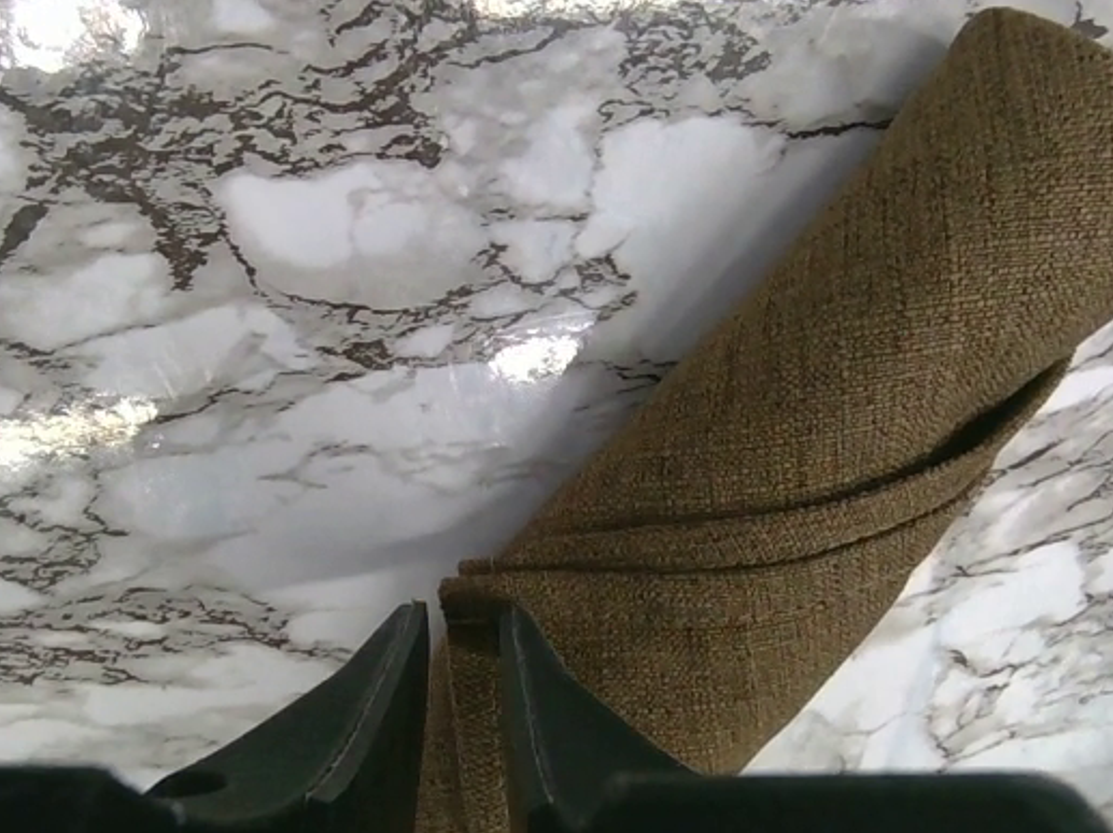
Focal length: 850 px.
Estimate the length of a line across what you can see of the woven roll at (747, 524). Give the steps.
Actual span ≈ 5.7 cm
Edge pixels: (633, 417), (864, 633)
Span in pixels = √((864 − 633)² + (633 − 417)²) = 316 px
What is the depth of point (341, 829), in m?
0.069
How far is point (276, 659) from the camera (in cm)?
16.8
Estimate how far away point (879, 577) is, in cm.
14.3
